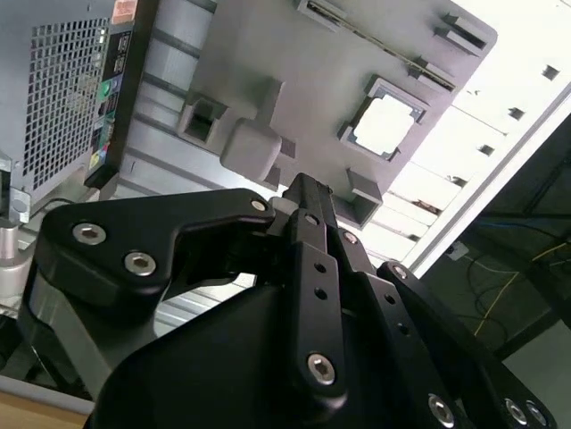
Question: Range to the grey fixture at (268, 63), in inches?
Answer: roughly 12.1 in

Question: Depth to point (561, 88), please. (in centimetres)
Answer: roughly 31.3 cm

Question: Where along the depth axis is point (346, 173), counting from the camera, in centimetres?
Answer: roughly 35.9 cm

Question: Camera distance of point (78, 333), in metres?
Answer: roughly 0.066 m

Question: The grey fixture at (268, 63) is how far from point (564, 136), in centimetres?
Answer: roughly 124.2 cm

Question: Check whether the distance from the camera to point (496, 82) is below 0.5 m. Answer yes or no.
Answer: yes

